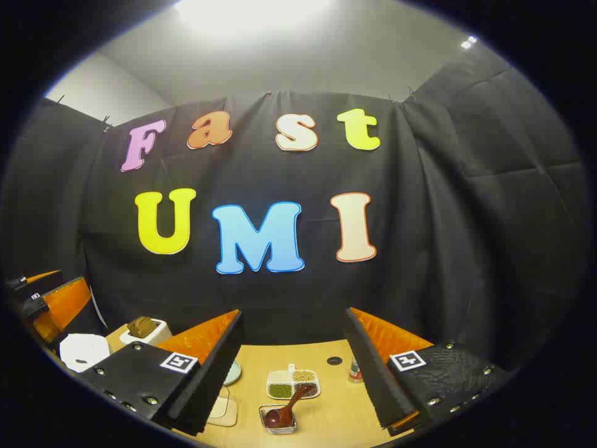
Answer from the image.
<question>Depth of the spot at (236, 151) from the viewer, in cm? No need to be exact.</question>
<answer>79 centimeters</answer>
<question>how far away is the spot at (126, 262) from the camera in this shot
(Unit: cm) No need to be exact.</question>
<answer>67 centimeters</answer>
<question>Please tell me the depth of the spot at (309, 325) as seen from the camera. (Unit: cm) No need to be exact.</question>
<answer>73 centimeters</answer>
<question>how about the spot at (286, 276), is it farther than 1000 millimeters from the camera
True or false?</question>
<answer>false</answer>
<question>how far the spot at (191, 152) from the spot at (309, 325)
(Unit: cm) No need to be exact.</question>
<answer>101 centimeters</answer>
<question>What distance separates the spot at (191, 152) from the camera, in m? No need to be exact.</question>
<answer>0.77 meters</answer>
